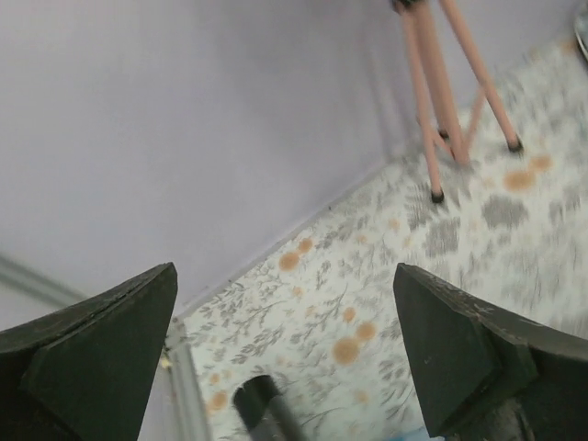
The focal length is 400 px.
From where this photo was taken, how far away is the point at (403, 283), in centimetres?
13.9 centimetres.
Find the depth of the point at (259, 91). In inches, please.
22.0 inches.
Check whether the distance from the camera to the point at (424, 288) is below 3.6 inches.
Nope.
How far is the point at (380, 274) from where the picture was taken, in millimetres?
609 millimetres.
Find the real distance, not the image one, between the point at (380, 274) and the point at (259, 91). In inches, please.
12.8 inches.
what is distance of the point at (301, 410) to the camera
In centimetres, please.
54.9 centimetres.
